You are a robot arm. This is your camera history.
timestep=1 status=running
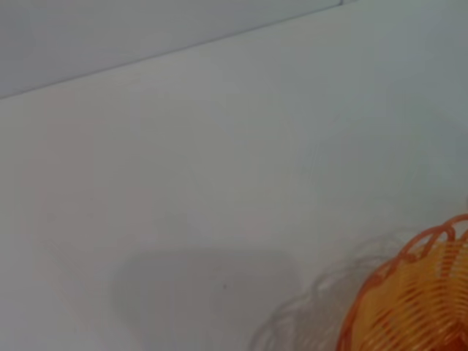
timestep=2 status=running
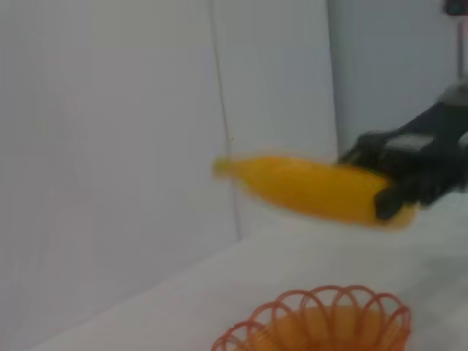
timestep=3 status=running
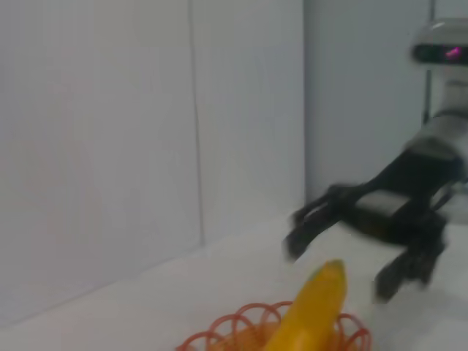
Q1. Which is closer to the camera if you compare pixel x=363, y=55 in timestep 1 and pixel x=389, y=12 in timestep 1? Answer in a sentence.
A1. Between pixel x=363, y=55 in timestep 1 and pixel x=389, y=12 in timestep 1, the one closer to the camera is pixel x=363, y=55 in timestep 1.

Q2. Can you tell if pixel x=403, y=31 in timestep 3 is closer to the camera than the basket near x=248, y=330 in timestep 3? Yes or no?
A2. No.

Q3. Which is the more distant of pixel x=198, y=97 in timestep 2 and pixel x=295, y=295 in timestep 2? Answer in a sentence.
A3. Measured from the camera, the farther of pixel x=198, y=97 in timestep 2 and pixel x=295, y=295 in timestep 2 is pixel x=198, y=97 in timestep 2.

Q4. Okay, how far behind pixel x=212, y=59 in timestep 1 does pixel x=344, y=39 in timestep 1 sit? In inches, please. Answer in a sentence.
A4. Measured from the camera, pixel x=344, y=39 in timestep 1 sits behind pixel x=212, y=59 in timestep 1 by 3.1 inches.

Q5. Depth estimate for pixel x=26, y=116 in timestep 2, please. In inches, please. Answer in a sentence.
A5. From where the picture was taken, pixel x=26, y=116 in timestep 2 is about 18.9 inches away.

